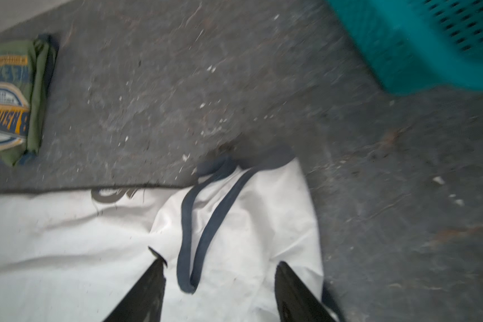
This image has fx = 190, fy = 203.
Would pulling the teal basket located at column 426, row 39 to the right bring it closer to the centre of the photo? Answer in JSON.
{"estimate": "no"}
If a printed copy of the photo were rotated by 180 degrees twice, where would the cloth located at column 67, row 256 be, right or left? Answer in JSON.
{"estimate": "left"}
